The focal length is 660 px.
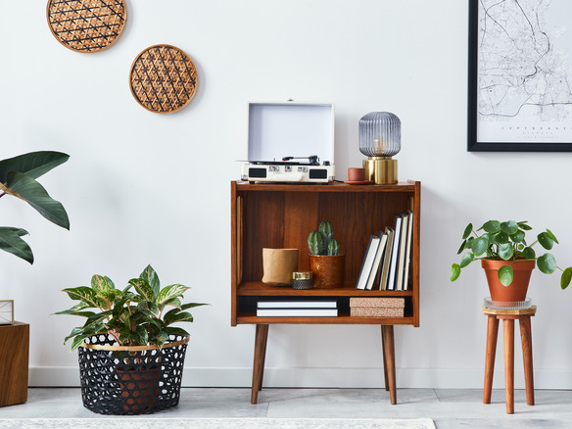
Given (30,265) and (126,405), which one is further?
(30,265)

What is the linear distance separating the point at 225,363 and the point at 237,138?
968mm

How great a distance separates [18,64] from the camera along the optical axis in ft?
9.35

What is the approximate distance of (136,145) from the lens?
2836 millimetres

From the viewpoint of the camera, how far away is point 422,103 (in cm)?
276

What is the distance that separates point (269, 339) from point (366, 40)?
134cm

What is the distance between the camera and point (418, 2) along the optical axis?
9.01 ft

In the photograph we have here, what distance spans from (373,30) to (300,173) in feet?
2.48

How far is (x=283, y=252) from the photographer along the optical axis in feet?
8.35

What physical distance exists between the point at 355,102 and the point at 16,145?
1457mm

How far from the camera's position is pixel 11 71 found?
2.85 m

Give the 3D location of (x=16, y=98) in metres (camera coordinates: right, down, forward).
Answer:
(-1.15, -0.49, 2.85)

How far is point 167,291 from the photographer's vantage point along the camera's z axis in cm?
249

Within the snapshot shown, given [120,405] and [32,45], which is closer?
[120,405]

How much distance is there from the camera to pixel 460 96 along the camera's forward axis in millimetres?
2744

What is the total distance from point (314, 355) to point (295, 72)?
1207mm

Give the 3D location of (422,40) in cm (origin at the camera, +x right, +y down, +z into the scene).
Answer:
(58, -74, 275)

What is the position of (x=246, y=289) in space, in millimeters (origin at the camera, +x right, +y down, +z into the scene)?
(-151, 286, 2515)

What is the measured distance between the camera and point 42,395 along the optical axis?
107 inches

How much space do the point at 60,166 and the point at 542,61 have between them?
2.09m
